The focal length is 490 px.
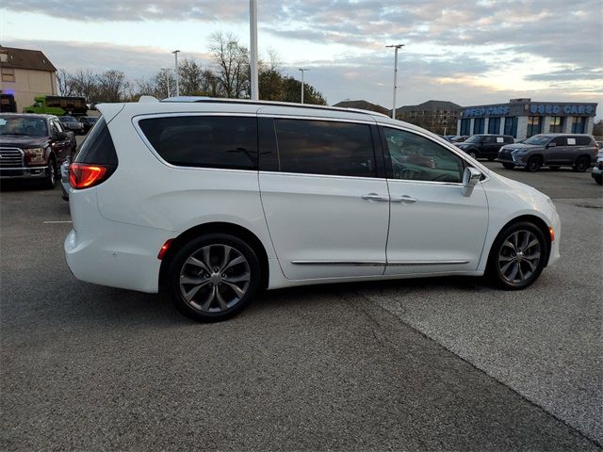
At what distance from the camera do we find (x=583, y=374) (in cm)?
344

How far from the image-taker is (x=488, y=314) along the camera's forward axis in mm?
4559

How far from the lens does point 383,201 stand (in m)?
4.54

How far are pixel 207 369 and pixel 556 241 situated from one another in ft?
13.2

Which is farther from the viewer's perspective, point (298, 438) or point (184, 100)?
point (184, 100)

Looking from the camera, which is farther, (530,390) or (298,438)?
(530,390)

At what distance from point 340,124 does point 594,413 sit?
117 inches

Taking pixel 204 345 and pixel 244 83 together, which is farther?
pixel 244 83

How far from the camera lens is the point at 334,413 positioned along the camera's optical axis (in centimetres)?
292

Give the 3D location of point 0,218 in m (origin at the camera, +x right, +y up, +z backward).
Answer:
(-5.43, 0.13, -8.92)

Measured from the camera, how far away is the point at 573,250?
24.4ft

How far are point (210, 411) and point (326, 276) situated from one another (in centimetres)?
189

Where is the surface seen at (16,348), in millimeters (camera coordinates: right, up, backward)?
(-2139, -923, -3713)

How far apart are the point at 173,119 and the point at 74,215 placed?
1.13 metres

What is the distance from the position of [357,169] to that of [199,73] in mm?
56058

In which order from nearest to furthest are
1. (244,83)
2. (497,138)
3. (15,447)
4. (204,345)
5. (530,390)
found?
(15,447), (530,390), (204,345), (497,138), (244,83)

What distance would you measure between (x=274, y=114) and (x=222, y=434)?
108 inches

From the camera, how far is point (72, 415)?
9.37ft

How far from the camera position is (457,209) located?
15.9ft

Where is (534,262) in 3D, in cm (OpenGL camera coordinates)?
(249, -39, -528)

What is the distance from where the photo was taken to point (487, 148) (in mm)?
30688

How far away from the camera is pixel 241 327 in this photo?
13.7 ft

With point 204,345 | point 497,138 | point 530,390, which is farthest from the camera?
point 497,138
